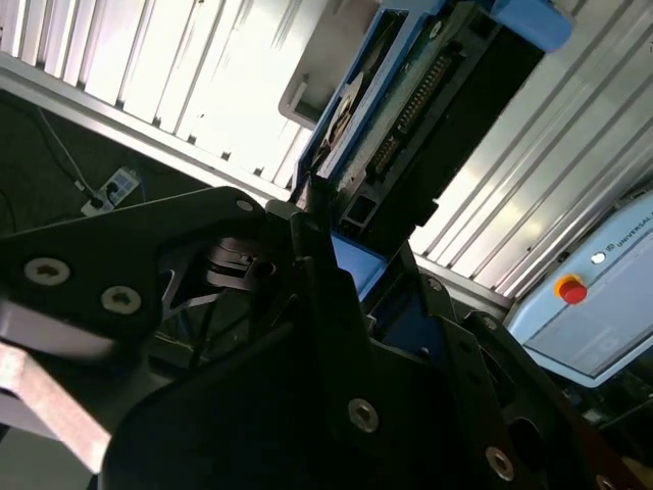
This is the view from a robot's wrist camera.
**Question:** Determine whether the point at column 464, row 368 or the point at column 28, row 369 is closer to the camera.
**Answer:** the point at column 28, row 369

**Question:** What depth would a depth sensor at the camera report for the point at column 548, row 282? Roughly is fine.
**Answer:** 51 centimeters

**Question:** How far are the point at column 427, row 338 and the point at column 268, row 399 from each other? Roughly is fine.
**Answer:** 5 centimeters

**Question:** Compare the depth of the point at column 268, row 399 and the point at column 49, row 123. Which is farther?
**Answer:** the point at column 49, row 123

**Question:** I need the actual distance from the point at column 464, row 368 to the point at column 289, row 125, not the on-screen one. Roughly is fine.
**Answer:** 39 centimeters

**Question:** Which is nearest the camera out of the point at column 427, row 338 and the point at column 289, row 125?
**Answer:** the point at column 427, row 338

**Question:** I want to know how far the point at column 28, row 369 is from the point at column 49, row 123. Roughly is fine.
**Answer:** 147 centimeters

